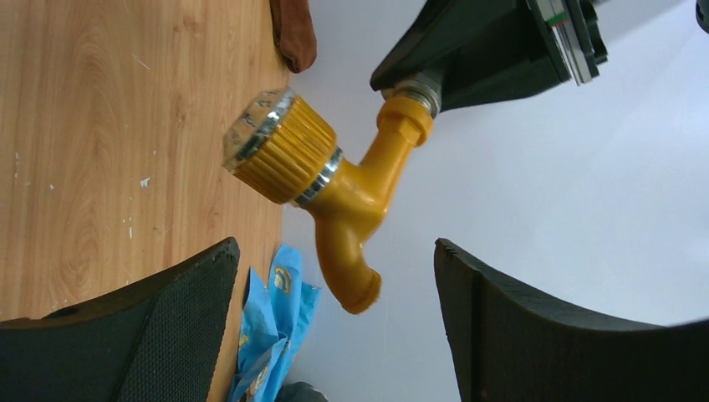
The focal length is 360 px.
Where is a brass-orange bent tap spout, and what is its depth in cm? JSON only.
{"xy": [282, 150], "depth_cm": 11.8}
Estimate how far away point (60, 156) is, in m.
0.208
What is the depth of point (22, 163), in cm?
18.6
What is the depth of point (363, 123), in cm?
75.9
